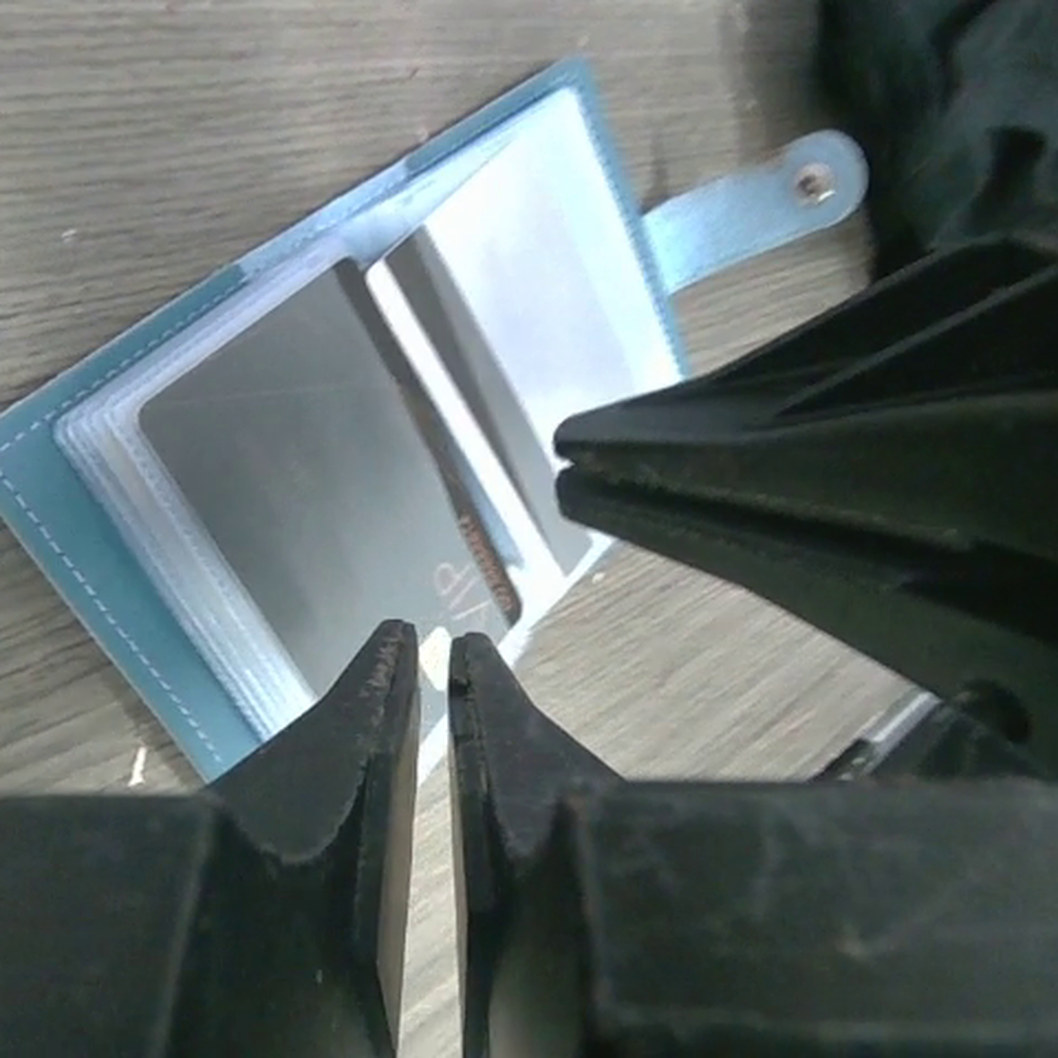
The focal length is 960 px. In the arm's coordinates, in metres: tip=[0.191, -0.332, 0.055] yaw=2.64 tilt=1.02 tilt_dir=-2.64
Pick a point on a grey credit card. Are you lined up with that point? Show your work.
Grey credit card: at (331, 497)
Spot straight below the gripper: (332, 628)
Offset right in the picture ≈ -0.001 m
Offset up in the picture ≈ 0.023 m
Picture right, in the arm's axes = (cos(yaw), sin(yaw)) = (cos(2.64), sin(2.64)) = (-0.877, 0.481)
Picture up, in the arm's axes = (-sin(yaw), cos(yaw)) = (-0.481, -0.877)
Move = offset right × picture right + offset up × picture up = -0.001 × (-0.877, 0.481) + 0.023 × (-0.481, -0.877) = (-0.010, -0.021) m
New position = tip + move = (0.191, -0.332) + (-0.010, -0.021) = (0.181, -0.353) m
Length of the move = √((-0.010)² + (-0.021)²) = 0.023 m
Lined up (within 0.02 m)? 0.023 ≥ 0.02, so no
